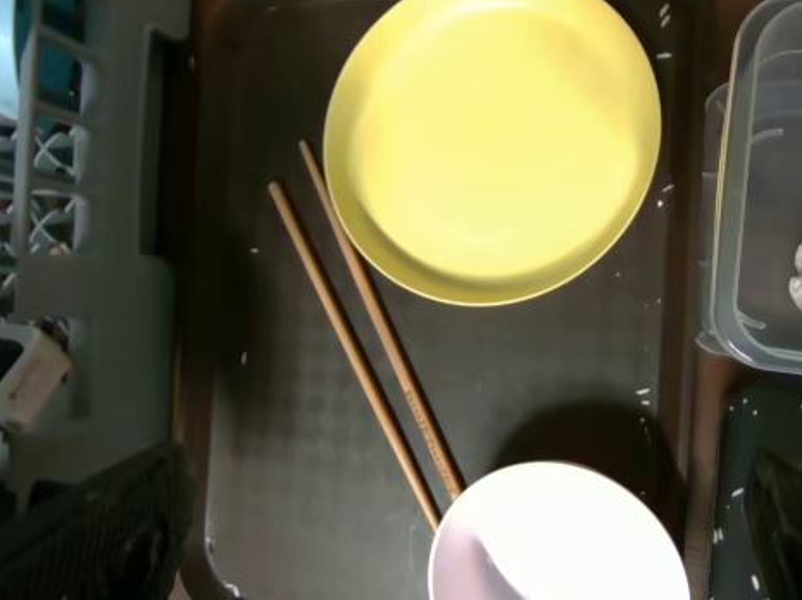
Query: The gripper tips — how far from the yellow plate @ (492, 119) (cm)? Answer in a sentence.
Result: I estimate 25.9 cm.
